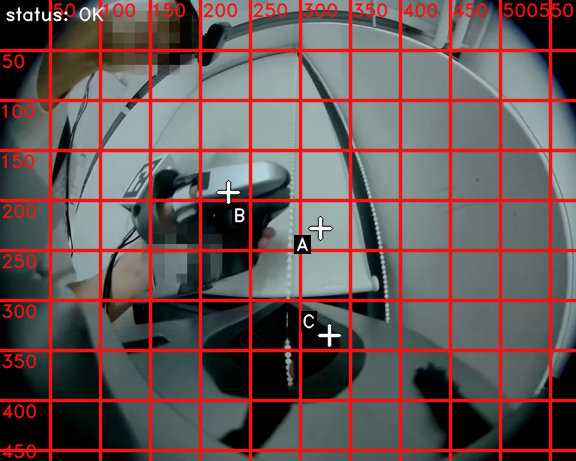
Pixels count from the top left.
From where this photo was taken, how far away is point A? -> 23.8cm.
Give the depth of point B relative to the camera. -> 10.6cm.
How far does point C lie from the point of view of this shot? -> 5.0cm.
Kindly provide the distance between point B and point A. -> 17.3cm.
